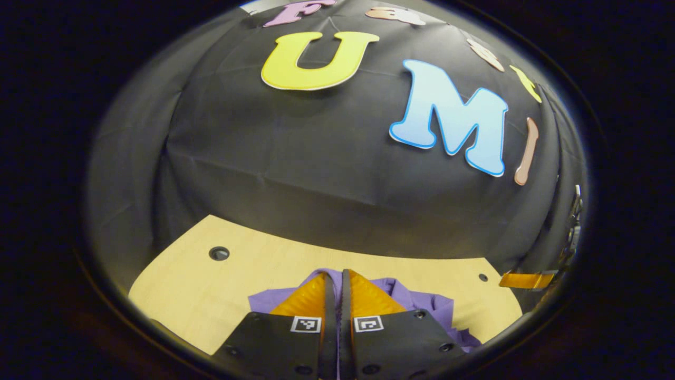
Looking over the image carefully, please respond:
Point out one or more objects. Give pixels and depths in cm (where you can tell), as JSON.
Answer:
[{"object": "purple collared garment", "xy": [428, 303]}, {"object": "light wooden table", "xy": [200, 296]}, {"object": "tabletop", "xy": [219, 253], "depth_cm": 33.9}]

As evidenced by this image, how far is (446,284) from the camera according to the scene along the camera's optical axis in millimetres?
373

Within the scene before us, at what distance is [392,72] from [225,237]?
698 mm

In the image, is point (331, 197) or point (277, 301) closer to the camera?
point (277, 301)

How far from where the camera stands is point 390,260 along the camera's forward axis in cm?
47.6

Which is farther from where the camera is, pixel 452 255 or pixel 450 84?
pixel 452 255

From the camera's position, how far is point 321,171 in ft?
1.366

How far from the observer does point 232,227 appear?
457 millimetres

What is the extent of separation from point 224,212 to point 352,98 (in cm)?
56.8

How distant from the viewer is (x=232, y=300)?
22.5cm

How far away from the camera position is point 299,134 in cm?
39.3

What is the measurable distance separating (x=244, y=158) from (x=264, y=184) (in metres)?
0.109

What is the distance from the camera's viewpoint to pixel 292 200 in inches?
17.69

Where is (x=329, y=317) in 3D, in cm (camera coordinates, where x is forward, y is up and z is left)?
(6.9, -7.7, 0.4)

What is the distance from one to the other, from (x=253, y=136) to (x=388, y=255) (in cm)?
58.1

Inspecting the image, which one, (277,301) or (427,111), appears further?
(427,111)

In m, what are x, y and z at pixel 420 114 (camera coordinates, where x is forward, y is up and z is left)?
(0.340, 0.225, -0.207)

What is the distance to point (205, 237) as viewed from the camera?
14.49 inches
